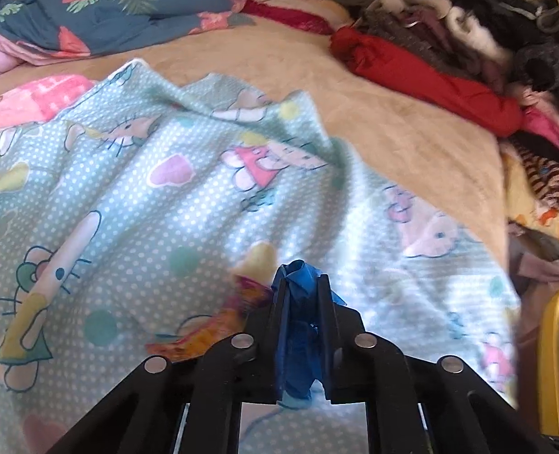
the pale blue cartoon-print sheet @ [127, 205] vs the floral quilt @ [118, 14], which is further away the floral quilt
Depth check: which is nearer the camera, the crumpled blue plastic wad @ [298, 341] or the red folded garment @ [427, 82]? the crumpled blue plastic wad
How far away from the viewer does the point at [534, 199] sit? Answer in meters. roughly 0.508 m
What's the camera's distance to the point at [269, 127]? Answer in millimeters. roughly 269 mm
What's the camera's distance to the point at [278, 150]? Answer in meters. roughly 0.252 m
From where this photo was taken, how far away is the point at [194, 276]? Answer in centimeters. roughly 16.6 cm
